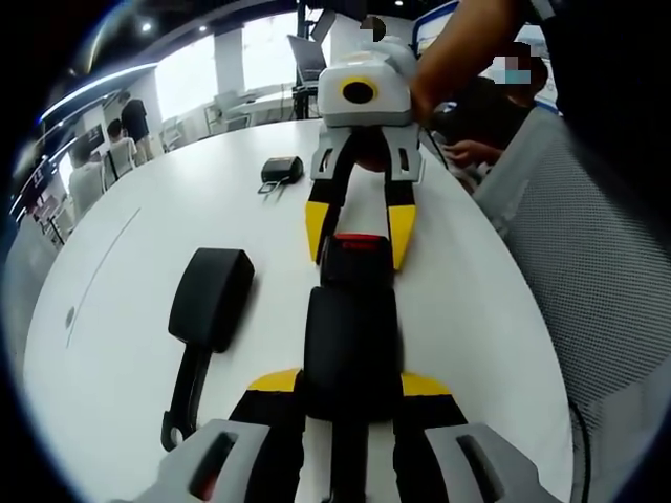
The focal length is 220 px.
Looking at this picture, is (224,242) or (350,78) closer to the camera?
(350,78)

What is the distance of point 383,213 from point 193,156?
1.692 ft

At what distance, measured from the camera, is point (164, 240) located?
0.657ft

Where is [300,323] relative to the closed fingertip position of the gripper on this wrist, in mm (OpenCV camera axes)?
(-33, -22, 27)

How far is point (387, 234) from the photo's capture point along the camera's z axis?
7.90 inches

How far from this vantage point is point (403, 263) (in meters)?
0.177

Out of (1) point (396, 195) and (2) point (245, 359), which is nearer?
(2) point (245, 359)

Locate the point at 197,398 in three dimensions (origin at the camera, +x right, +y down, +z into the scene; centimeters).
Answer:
(-9.5, 8.4, 10.1)

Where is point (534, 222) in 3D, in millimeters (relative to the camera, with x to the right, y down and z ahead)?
(216, -52, 182)

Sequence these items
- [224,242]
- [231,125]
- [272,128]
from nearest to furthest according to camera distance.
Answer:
[224,242]
[272,128]
[231,125]

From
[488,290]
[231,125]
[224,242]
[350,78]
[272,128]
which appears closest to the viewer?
[350,78]

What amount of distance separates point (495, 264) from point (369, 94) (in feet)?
0.612

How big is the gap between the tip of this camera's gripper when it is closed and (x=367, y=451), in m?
0.048

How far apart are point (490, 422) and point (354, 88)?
0.831ft

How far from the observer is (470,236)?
0.665 feet

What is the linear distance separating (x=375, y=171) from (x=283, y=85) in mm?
4108

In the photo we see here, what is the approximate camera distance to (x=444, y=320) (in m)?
0.143

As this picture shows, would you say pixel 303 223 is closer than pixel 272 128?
Yes

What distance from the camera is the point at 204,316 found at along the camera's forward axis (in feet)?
0.384

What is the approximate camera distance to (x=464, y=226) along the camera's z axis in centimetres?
21.2

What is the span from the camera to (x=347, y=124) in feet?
0.563

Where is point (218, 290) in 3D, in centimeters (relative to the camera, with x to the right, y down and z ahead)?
(-8.2, 1.5, 12.6)

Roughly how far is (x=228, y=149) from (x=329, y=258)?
451mm

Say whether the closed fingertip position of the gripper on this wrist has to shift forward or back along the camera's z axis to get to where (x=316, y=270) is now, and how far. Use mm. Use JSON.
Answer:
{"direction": "forward", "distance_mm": 56}

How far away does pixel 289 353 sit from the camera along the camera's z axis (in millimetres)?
128

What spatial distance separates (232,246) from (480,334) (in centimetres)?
22.3

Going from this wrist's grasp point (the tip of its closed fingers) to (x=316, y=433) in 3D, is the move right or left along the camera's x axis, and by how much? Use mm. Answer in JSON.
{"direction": "left", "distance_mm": 20}
